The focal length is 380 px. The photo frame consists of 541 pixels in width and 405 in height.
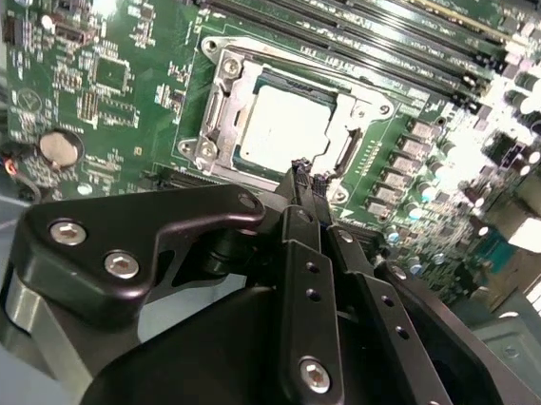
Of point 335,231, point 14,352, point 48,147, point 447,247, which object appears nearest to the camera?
point 14,352

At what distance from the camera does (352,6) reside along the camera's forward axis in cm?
17.2

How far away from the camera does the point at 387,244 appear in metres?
0.230

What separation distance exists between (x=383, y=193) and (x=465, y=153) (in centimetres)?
5.0

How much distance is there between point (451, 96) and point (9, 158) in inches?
9.15

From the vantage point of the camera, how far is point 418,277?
0.257 meters

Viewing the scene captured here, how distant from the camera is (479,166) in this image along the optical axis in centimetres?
21.5

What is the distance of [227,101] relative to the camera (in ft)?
0.627

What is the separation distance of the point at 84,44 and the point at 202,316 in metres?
0.156

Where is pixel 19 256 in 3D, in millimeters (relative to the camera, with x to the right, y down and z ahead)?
(-46, 10, 69)

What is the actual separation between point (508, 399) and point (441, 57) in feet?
0.512

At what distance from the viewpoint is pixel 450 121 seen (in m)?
0.201

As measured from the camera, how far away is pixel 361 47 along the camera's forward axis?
7.15 inches

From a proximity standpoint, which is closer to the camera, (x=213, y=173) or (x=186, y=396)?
(x=186, y=396)

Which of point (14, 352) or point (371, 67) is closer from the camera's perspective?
point (14, 352)

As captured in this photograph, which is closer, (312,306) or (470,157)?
(312,306)

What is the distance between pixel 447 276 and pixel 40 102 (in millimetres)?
272

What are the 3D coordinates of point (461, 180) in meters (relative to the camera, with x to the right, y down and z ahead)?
(0.112, -0.013, 0.219)

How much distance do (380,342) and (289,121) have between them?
13.5 centimetres

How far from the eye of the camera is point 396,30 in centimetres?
17.7

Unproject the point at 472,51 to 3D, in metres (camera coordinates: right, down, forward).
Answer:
(0.097, -0.072, 0.180)

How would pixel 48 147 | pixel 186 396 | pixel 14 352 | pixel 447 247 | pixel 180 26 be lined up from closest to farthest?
pixel 186 396
pixel 14 352
pixel 180 26
pixel 48 147
pixel 447 247

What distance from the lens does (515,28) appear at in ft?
0.579
